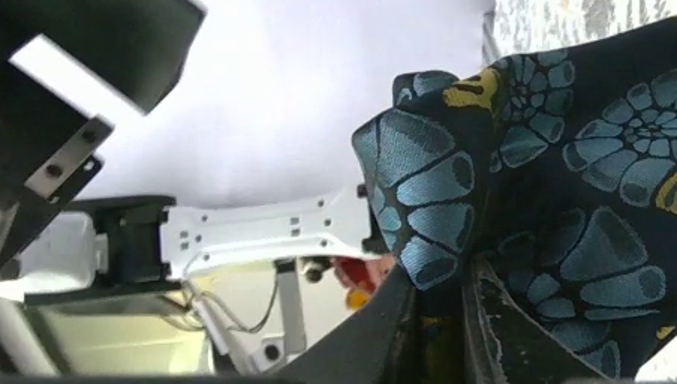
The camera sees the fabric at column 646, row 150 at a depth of 13.1 cm.
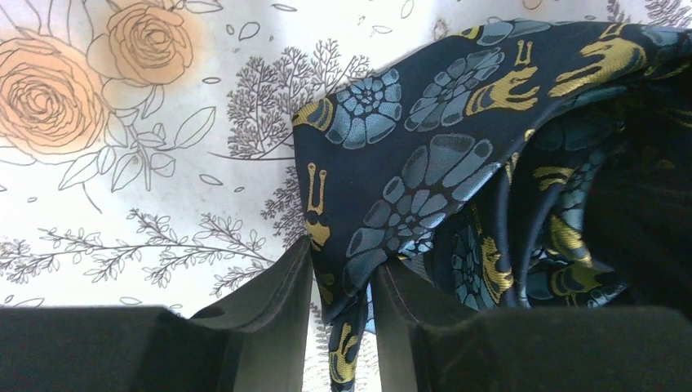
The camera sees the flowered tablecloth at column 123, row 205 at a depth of 13.3 cm.
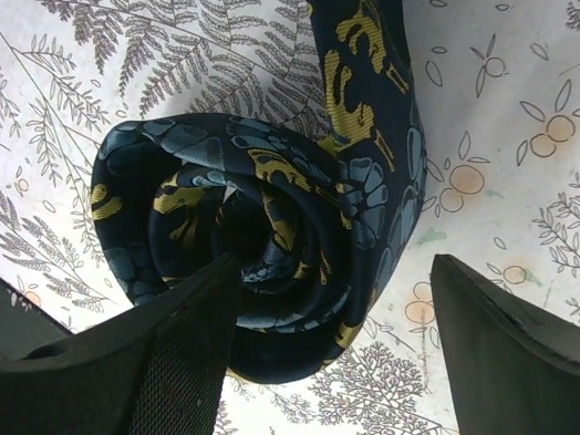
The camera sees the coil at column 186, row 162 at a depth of 17.1 cm.
